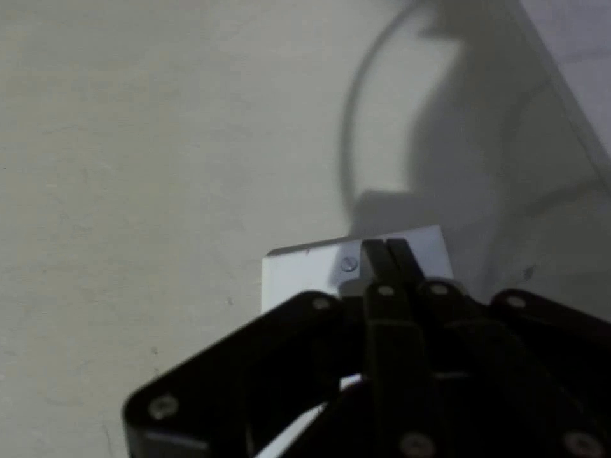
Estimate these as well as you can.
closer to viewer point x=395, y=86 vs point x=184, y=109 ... point x=395, y=86
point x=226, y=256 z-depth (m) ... 0.222
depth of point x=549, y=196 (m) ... 0.194
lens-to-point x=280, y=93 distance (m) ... 0.280
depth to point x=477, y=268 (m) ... 0.185
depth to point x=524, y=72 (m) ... 0.237
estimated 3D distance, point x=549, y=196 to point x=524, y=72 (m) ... 0.079
